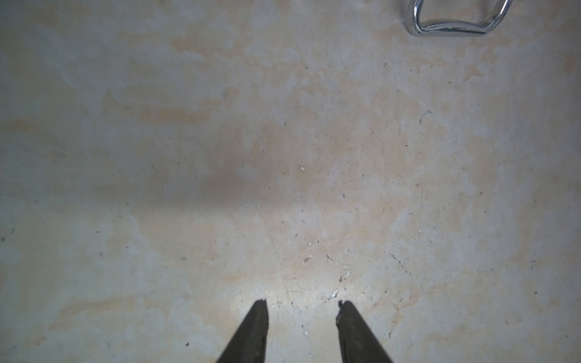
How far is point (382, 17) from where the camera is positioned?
0.18m

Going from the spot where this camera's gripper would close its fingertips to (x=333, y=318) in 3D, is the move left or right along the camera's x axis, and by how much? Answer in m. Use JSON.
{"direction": "right", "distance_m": 0.037}

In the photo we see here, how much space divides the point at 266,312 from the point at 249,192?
95mm

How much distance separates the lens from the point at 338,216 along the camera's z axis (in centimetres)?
18.6

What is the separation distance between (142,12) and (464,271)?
0.36 meters

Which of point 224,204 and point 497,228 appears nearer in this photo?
point 224,204

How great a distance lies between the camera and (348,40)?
0.18m

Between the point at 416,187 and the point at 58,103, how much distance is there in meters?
0.30

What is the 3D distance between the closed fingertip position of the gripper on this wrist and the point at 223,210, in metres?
0.10

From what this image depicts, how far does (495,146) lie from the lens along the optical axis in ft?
0.71

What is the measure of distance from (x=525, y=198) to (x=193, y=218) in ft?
1.14

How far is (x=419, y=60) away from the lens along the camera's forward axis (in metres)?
0.19

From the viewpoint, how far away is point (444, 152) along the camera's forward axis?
204mm

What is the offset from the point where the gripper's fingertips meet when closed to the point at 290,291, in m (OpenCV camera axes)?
(-0.003, 0.038, 0.085)

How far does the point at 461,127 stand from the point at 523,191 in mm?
109

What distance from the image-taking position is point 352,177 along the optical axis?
7.34 inches

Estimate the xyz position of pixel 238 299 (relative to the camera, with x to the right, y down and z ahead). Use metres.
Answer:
(-0.046, 0.091, 0.172)

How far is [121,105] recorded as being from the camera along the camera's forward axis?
0.15 m

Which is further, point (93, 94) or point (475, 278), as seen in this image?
point (475, 278)

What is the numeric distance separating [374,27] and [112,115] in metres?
0.23

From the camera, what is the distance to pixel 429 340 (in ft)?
0.70

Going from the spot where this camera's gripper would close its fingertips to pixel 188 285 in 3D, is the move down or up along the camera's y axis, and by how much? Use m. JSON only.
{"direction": "down", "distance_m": 0.025}

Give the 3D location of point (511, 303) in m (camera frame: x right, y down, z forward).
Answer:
(0.251, 0.127, 0.232)

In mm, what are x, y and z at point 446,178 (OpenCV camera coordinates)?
(156, -7, 206)
